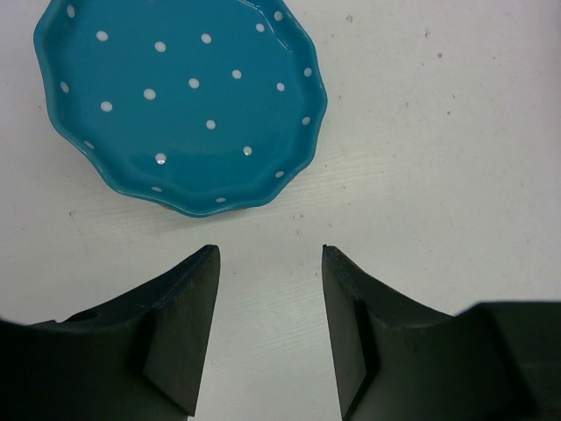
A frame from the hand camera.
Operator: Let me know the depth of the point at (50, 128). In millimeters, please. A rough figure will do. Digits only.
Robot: 282
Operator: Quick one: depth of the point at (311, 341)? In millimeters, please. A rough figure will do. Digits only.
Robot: 326
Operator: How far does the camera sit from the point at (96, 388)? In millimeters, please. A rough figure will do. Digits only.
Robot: 58
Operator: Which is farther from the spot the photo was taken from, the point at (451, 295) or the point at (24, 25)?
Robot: point at (451, 295)
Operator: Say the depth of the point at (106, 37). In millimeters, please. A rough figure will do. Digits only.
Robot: 223
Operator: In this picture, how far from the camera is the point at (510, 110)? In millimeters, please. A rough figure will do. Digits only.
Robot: 384
